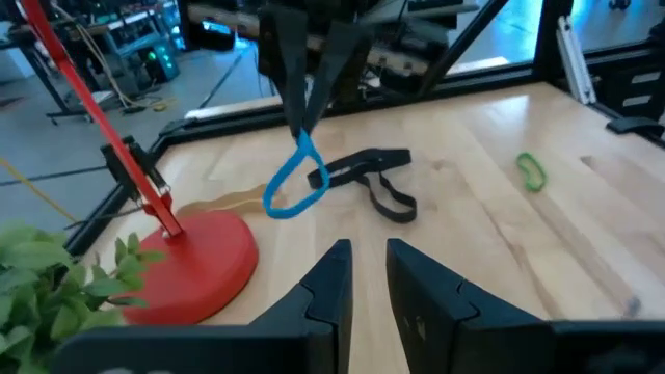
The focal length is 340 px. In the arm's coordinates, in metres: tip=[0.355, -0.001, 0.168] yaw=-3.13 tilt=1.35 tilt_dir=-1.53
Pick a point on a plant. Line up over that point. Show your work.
Plant: at (49, 308)
Where the gripper would land: below the picture
Error right in the picture ≈ -0.188 m
Error up in the picture ≈ 0.043 m
Picture right, in the arm's axes = (cos(yaw), sin(yaw)) = (cos(-3.13), sin(-3.13)) = (-1.000, -0.012)
Picture up, in the arm's axes = (-sin(yaw), cos(yaw)) = (0.012, -1.000)
Move = error right · picture right + error up · picture up = -0.188 · (-1.000, -0.012) + 0.043 · (0.012, -1.000) = (0.189, -0.041) m
New position = tip + move = (0.355, -0.001) + (0.189, -0.041) = (0.544, -0.042) m
Distance to move = √(0.189² + (-0.041)²) = 0.193 m
Lined up to begin with (within 0.02 m)? 0.193 ≥ 0.02, so no
